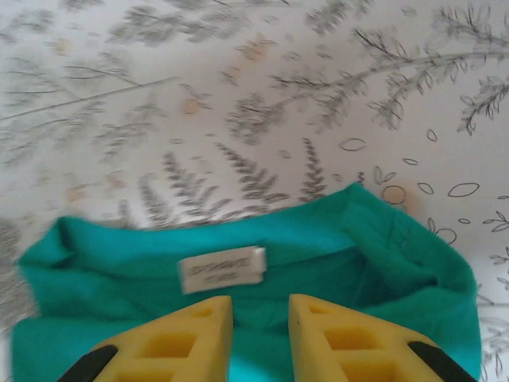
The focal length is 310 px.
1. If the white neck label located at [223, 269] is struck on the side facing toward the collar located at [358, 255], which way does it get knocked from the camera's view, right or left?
Left.
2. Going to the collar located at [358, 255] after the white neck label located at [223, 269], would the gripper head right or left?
Right.
